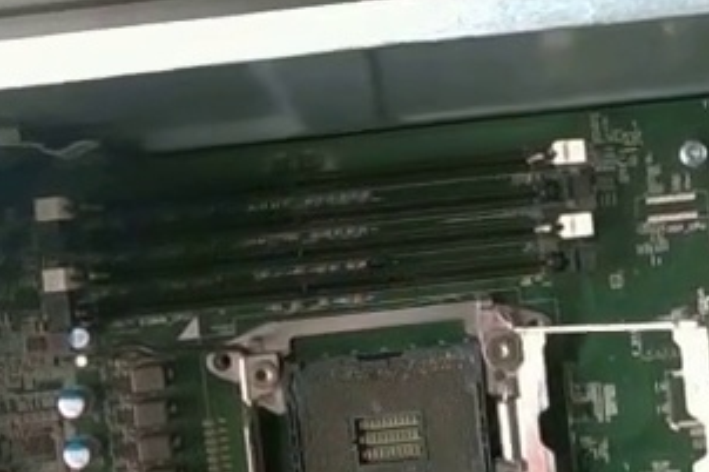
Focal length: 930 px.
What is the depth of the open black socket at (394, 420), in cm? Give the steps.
True span ~ 6.2 cm
Edges: (285, 430), (491, 412)
Span in the image = sqrt((491 - 285)**2 + (430 - 412)**2) = 207 px
Distance from the camera = focal length * true span / span in the image = 930 * 6.2 / 207 = 27.9 cm
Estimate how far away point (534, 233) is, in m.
0.276
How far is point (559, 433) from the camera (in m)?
0.282
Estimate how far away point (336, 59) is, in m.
0.183
